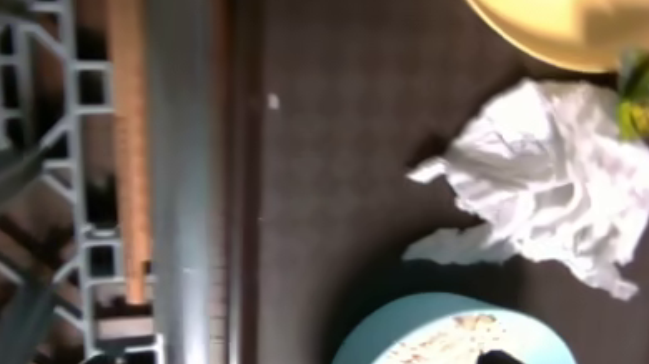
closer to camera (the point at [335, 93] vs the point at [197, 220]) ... The point at [197, 220].
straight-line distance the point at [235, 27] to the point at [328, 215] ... 0.089m.
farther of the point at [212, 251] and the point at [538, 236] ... The point at [538, 236].
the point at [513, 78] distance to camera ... 0.255m.
